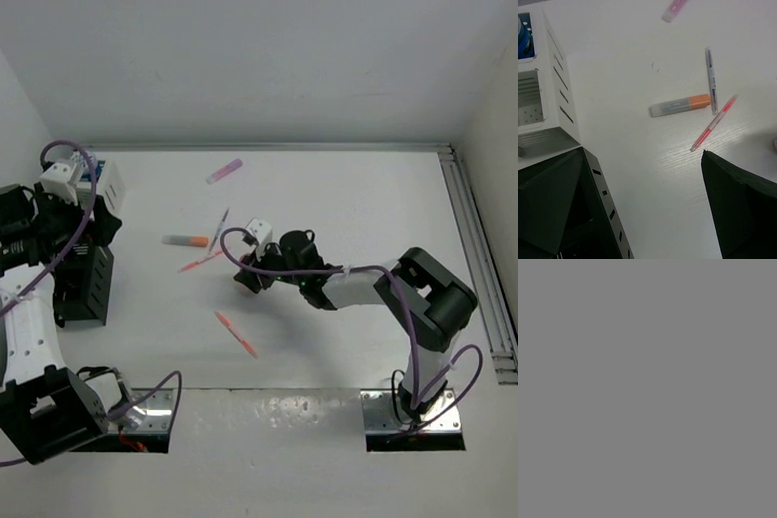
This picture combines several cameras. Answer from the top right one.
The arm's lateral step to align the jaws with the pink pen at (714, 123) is 137 millimetres to the right.
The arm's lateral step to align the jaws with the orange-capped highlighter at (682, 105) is 73 millimetres to the right.
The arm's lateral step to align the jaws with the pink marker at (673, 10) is 66 millimetres to the right.
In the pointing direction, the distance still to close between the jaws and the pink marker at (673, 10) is 431 millimetres.
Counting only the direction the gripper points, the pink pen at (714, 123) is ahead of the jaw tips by 193 millimetres.
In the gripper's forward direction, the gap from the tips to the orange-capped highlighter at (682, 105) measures 216 millimetres.
